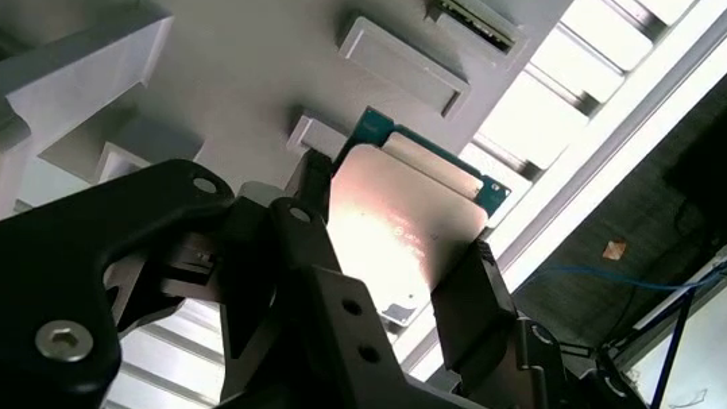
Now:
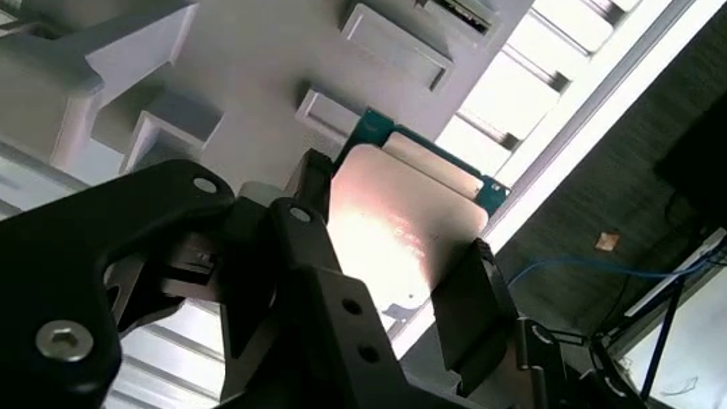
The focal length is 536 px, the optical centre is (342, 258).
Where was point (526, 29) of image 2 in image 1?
[553, 45]
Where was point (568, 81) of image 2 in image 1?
[599, 104]
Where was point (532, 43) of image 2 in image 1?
[558, 62]
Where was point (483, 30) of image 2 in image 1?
[505, 48]
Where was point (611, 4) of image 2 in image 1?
[651, 17]
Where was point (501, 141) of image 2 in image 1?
[520, 169]
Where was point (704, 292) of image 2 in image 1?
[715, 303]
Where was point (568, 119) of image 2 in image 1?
[597, 147]
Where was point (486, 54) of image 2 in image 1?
[506, 75]
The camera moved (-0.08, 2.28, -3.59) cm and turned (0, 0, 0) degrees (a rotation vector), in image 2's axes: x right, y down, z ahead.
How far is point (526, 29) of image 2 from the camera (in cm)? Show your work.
Match in image 1: (553, 45)
Lens distortion: small
With the camera's turn undone = (553, 45) rotated by (0, 0, 0) degrees = (553, 45)
Shift in x = 553 - 526 = 27 px
Pixels from centre = 553 - 342 = 211 px
Depth = (focal length * move right - pixels from centre * move ahead) / shift = (536 * (-0.08) - 211 * (-3.59)) / 27 = (-42.88 - (-757.49)) / 27 = 714.61 / 27 = 26.5 cm
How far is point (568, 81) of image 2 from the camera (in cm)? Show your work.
Match in image 1: (599, 104)
Lens distortion: small
With the camera's turn undone = (599, 104) rotated by (0, 0, 0) degrees = (599, 104)
Shift in x = 599 - 568 = 31 px
Pixels from centre = 599 - 342 = 257 px
Depth = (focal length * move right - pixels from centre * move ahead) / shift = (536 * (-0.08) - 257 * (-3.59)) / 31 = (-42.88 - (-922.63)) / 31 = 879.75 / 31 = 28.4 cm
